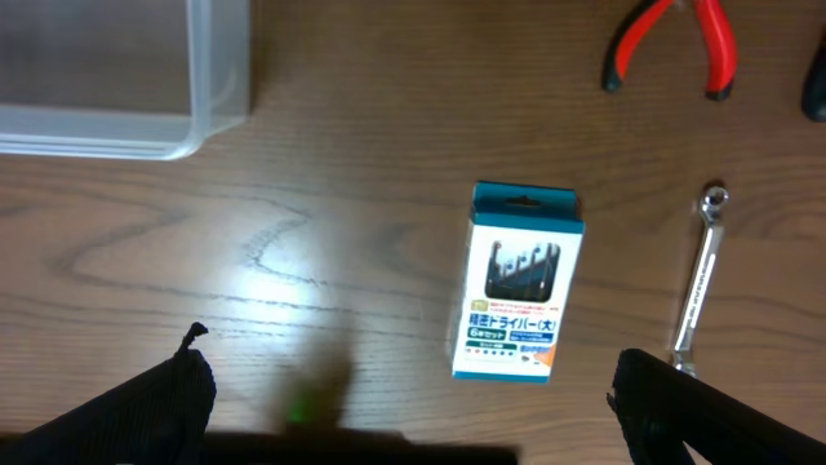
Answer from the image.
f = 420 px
In the wrist view, the vertical jog that puts the tool tip in line with the pliers at column 715, row 25 is 0.08 metres up.
The gap between the jaw tips and the silver wrench at column 715, row 198 is about 0.31 metres.
The side of the gripper that the screwdriver pack at column 525, row 231 is on is the right.
Relative to the jaws, the side-to-side position of the pliers at column 715, row 25 is 0.19 metres right.
Along where the gripper points, the separation between its tips and the screwdriver pack at column 525, row 231 is 0.19 metres.
The axial distance from the jaws to the pliers at column 715, row 25 is 0.22 metres.
